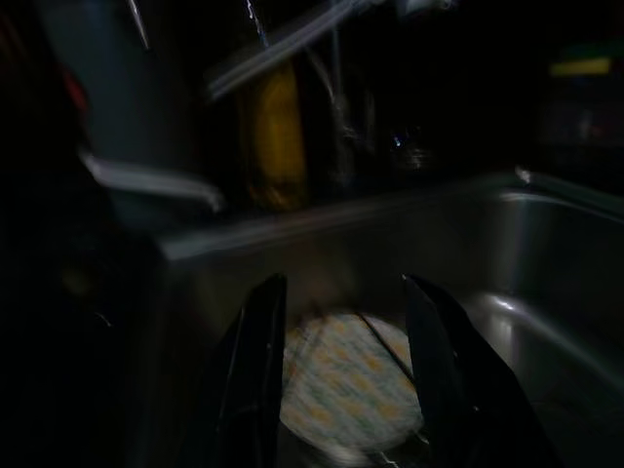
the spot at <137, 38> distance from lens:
36.8cm
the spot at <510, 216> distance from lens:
49.8cm
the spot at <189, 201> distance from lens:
43.7cm
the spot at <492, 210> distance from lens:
50.2cm
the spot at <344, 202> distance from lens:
48.6cm
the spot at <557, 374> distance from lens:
44.3cm
